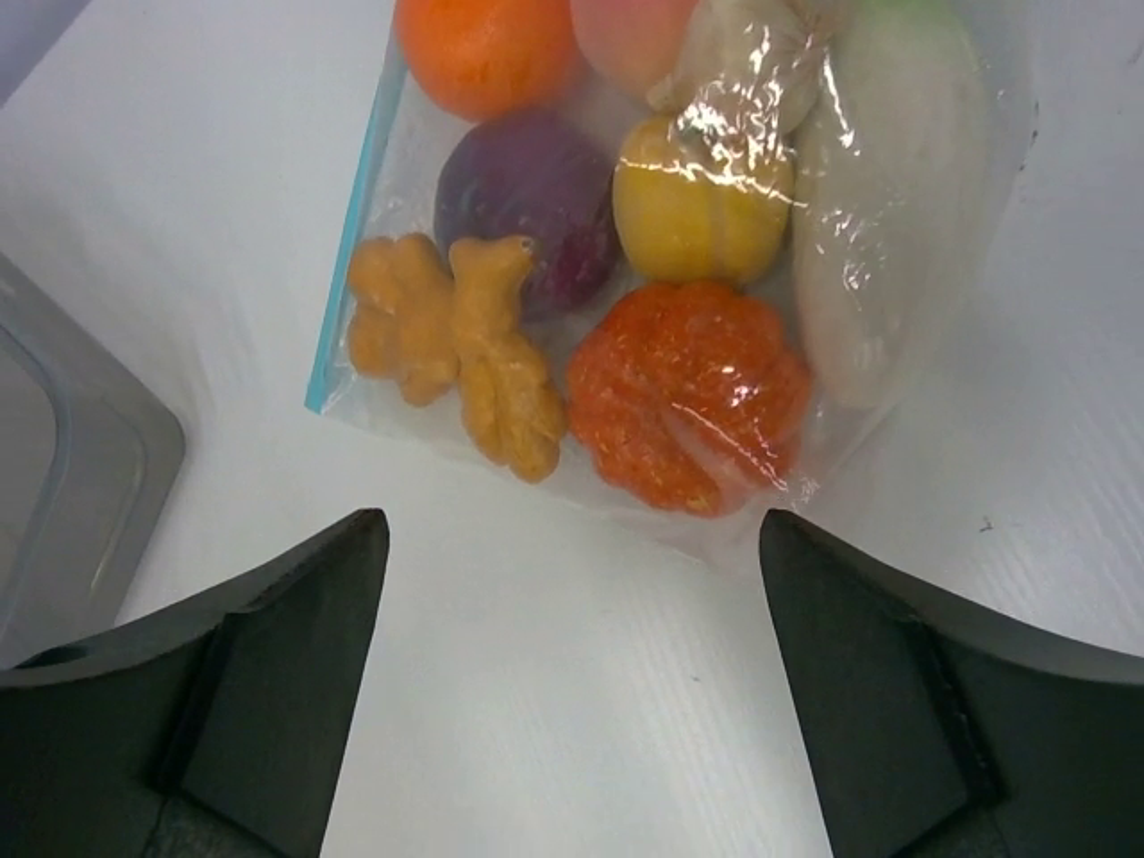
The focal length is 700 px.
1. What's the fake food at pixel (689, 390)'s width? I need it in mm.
It measures about 74 millimeters.
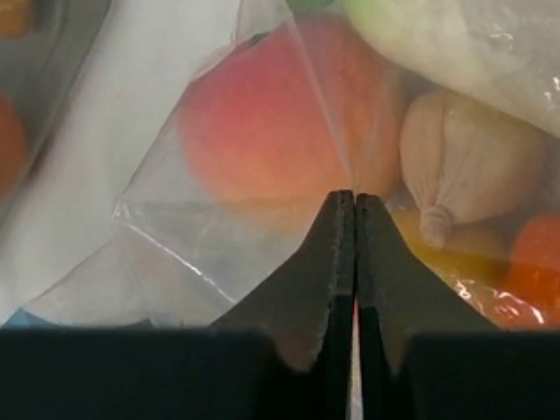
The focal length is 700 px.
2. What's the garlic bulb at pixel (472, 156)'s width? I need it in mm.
It measures about 42 millimeters.
